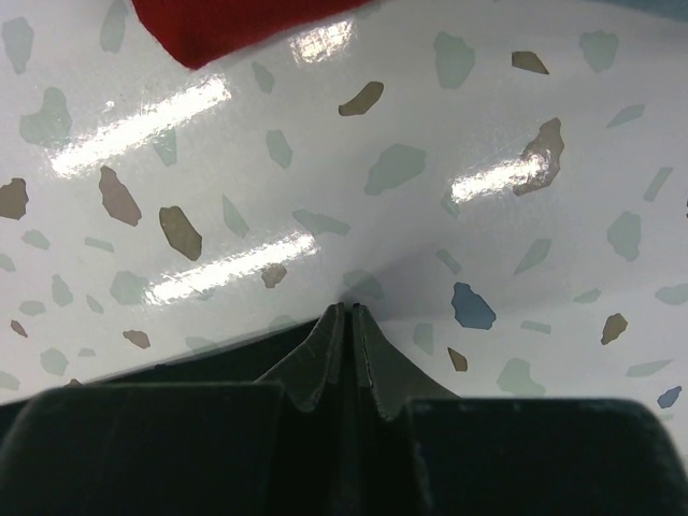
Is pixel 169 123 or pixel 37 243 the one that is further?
pixel 37 243

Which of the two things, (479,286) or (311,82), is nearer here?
(311,82)

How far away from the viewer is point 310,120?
12.3 cm

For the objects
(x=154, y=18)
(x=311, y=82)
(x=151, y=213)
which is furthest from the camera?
(x=151, y=213)

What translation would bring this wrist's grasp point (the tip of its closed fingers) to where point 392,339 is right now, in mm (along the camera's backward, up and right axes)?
(-7, -10, 16)

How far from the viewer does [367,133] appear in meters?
0.12

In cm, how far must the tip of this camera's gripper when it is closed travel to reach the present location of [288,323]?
2.4

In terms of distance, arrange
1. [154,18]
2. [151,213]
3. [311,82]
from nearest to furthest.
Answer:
1. [154,18]
2. [311,82]
3. [151,213]

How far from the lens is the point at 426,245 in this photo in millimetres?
138

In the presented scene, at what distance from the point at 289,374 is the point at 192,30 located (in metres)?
0.08

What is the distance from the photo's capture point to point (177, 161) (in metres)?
0.13

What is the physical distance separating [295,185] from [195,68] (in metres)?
0.04

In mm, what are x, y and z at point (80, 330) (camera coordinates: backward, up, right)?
(-169, -27, -110)

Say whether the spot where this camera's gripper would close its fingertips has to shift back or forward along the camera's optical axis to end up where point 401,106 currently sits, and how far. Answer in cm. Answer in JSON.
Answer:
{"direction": "back", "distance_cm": 3.1}

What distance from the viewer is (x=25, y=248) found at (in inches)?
6.04

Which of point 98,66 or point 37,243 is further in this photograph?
point 37,243

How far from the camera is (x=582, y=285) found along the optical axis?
0.14 metres

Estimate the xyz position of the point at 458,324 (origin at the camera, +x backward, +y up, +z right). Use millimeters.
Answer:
(-150, -21, 38)

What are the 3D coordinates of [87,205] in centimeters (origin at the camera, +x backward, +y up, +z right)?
(-14.3, 2.0, -9.0)

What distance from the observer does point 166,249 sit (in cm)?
14.8

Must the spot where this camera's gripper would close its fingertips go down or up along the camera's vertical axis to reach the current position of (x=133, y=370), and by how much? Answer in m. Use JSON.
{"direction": "down", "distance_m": 0.026}

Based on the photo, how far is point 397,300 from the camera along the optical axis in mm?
148

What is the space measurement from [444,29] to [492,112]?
25 millimetres

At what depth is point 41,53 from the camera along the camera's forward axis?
0.398 ft

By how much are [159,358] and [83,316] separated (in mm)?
33

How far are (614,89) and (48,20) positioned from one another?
0.16 meters
